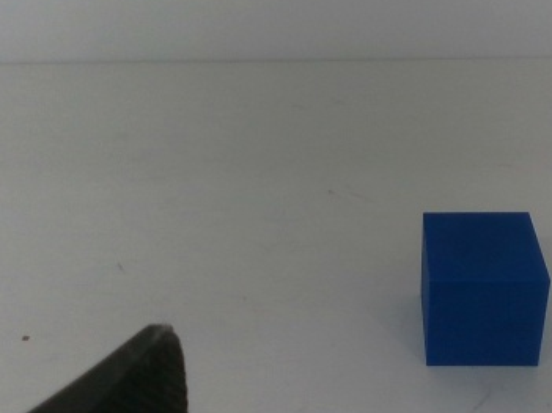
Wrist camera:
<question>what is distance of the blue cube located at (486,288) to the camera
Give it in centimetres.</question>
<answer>28.9</answer>
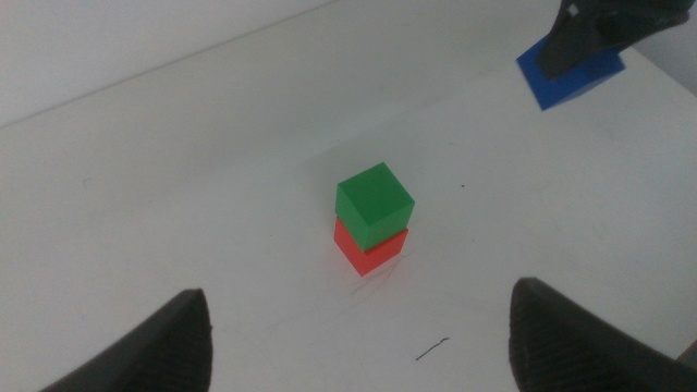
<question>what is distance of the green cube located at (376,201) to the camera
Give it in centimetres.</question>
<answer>41.7</answer>
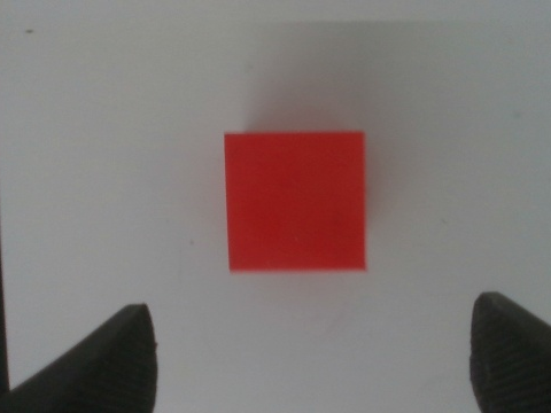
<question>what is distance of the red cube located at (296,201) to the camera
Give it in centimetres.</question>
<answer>17.6</answer>
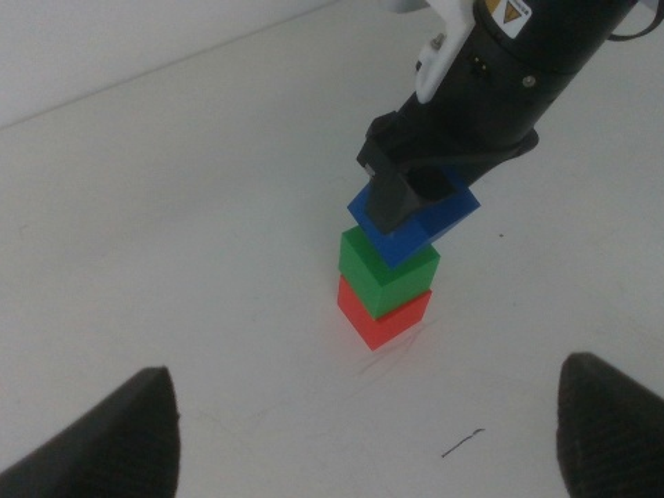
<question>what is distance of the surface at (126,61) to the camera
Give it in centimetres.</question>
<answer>62.2</answer>
